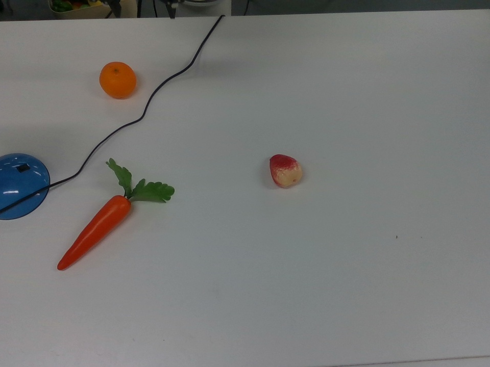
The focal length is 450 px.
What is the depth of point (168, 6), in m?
0.723
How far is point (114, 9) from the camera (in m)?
0.743
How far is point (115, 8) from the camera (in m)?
0.741
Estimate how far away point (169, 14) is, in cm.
74.3
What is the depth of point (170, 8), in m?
0.735
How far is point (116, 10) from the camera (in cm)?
74.5
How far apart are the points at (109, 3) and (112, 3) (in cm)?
0.3
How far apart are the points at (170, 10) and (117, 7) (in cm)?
9.0
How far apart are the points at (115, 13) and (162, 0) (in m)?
0.095
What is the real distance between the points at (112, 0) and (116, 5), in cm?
1.6
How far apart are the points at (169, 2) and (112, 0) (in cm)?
9.2
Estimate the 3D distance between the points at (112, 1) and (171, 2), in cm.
9.5
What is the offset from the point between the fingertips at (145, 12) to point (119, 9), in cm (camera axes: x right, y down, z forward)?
-4.3, -0.5, -0.3
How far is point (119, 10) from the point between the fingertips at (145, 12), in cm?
4.3
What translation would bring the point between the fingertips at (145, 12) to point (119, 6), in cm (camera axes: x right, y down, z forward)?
-4.3, -0.8, -0.7
